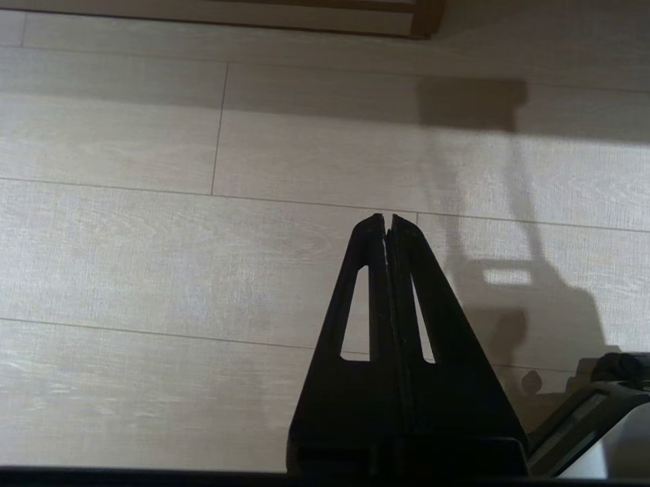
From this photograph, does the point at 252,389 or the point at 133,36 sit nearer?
the point at 252,389

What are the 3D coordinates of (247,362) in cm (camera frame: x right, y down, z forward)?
(-10.5, 16.1, 60.2)

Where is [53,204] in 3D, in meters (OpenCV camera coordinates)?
(-0.388, -0.056, 0.645)

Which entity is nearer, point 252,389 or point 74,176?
point 252,389

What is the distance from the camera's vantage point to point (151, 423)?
60.6 cm

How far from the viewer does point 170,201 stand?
2.071 ft

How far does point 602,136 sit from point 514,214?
0.165m

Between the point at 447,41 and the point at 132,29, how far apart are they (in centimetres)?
45.9

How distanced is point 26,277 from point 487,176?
66.3cm

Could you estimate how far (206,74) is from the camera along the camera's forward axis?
64.3cm

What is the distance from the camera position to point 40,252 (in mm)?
641

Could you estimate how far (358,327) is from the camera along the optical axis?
0.580 m

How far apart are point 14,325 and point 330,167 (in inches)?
19.60

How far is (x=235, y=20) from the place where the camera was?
0.634 meters

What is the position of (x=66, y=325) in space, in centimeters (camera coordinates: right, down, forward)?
(-36.2, 11.4, 62.9)

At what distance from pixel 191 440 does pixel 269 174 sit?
380 millimetres

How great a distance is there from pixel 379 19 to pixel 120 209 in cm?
44.5

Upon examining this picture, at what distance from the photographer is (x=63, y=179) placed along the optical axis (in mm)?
647

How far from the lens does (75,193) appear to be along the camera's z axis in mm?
644

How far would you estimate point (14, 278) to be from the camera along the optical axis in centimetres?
64.1
